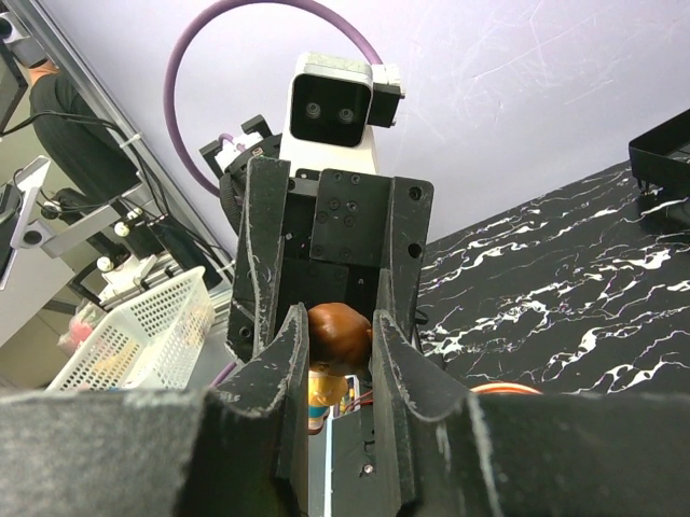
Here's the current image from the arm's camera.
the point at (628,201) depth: 23.0 inches
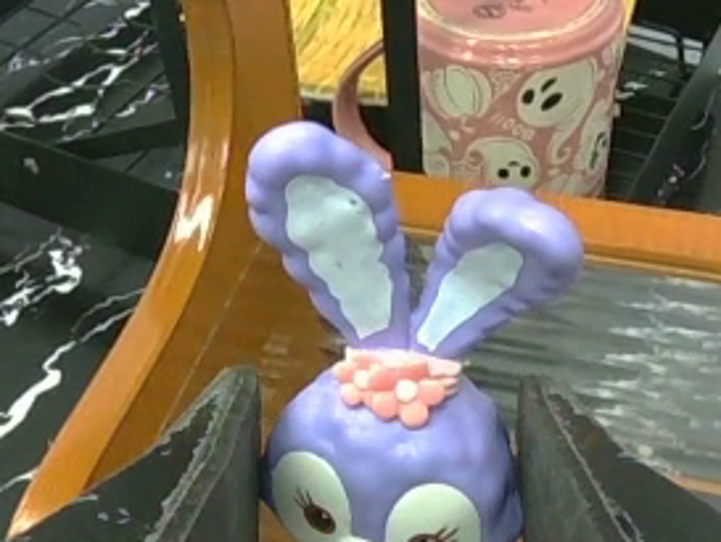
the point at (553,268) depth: 4.5 inches
